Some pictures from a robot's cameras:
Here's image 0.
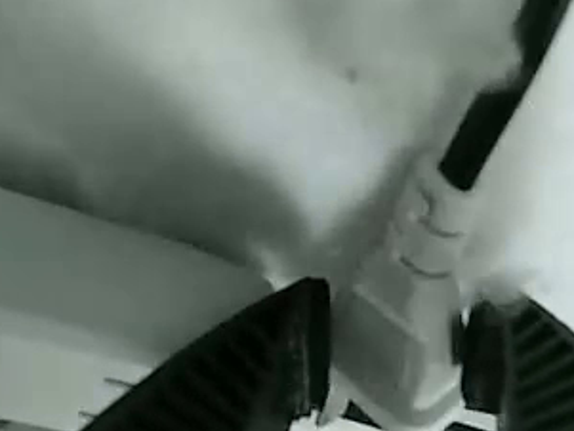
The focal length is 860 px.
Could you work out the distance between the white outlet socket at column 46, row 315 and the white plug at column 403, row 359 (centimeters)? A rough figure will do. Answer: My estimate is 5 centimeters.
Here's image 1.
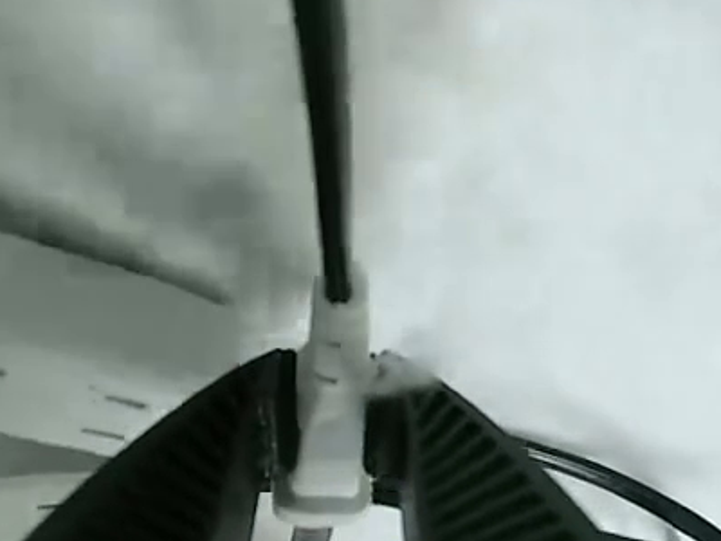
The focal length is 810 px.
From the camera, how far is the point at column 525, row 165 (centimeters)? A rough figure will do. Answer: I'd say 11 centimeters.
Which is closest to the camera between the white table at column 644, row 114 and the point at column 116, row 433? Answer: The white table at column 644, row 114, by the look of it.
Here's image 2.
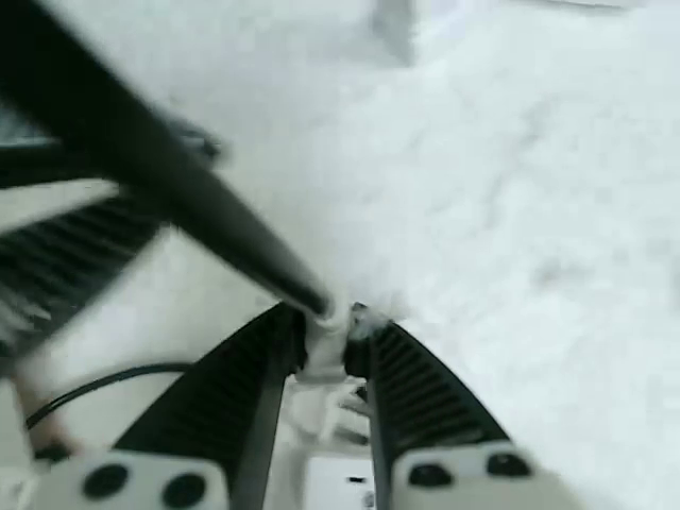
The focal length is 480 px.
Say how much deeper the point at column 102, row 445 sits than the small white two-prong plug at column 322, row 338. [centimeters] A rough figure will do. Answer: Around 7 centimeters deeper.
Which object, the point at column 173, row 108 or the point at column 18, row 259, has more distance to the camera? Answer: It would be the point at column 173, row 108.
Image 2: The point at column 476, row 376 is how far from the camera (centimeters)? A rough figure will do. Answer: I'd estimate 19 centimeters.
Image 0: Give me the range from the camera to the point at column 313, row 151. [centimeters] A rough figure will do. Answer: About 11 centimeters.
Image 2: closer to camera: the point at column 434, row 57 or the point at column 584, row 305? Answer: The point at column 584, row 305 is in front.
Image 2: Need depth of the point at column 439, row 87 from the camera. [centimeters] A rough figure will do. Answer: Roughly 23 centimeters from the viewpoint.
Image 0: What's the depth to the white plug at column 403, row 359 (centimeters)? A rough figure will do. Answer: The camera is 12 centimeters from the white plug at column 403, row 359.
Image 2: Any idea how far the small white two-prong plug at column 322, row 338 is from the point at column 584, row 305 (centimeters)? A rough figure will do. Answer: 13 centimeters
